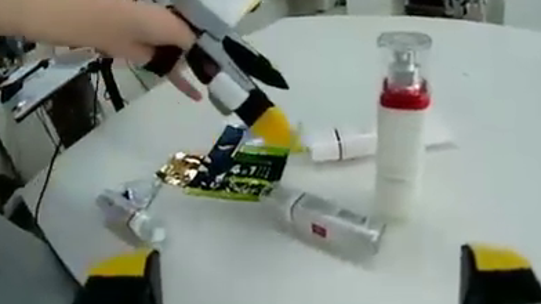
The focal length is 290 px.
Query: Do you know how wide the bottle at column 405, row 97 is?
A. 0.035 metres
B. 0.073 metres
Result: A. 0.035 metres
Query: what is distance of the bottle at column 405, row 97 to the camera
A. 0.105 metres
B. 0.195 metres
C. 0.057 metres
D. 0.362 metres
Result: B. 0.195 metres
